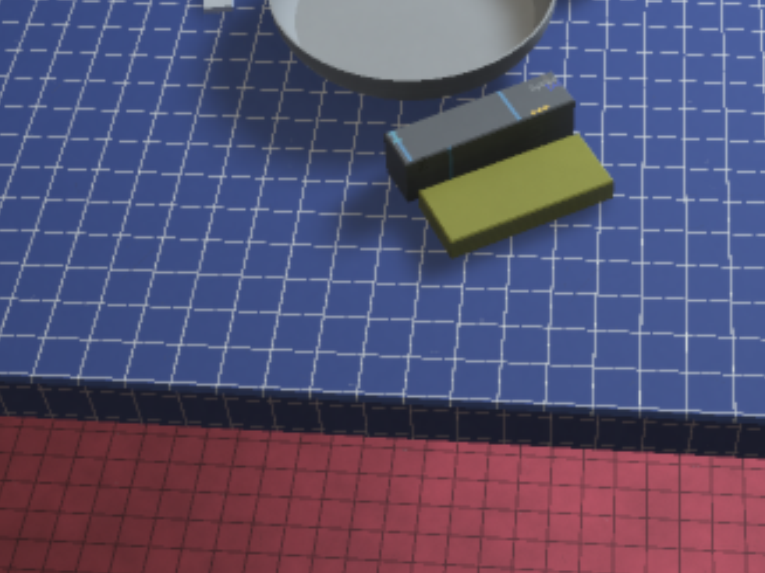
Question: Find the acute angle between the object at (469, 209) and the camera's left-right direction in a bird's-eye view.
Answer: about 24 deg

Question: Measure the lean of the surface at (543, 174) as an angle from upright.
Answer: about 90 deg

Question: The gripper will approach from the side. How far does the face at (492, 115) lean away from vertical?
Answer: about 89 deg

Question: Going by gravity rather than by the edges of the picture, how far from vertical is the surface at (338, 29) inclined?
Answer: about 90 deg

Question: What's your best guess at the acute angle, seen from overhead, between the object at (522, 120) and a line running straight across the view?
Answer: about 25 deg

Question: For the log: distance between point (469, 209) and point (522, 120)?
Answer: about 2.0 in

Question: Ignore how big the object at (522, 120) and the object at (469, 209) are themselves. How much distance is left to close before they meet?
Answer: about 0.2 in

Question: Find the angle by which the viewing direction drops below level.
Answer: about 51 deg

